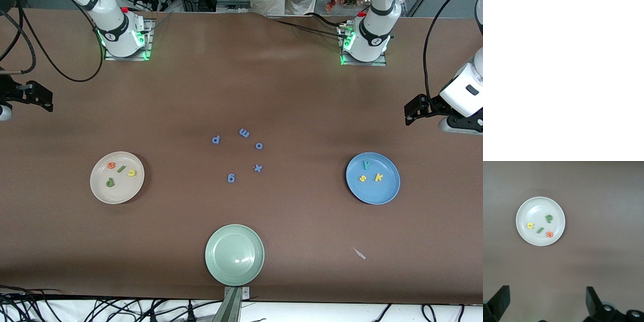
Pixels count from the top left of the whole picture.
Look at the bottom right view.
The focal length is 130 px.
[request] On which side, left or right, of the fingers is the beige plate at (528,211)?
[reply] left
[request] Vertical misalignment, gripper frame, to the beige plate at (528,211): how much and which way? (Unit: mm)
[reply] up by 141 millimeters
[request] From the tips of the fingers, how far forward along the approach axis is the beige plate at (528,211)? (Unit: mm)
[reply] 390 millimeters
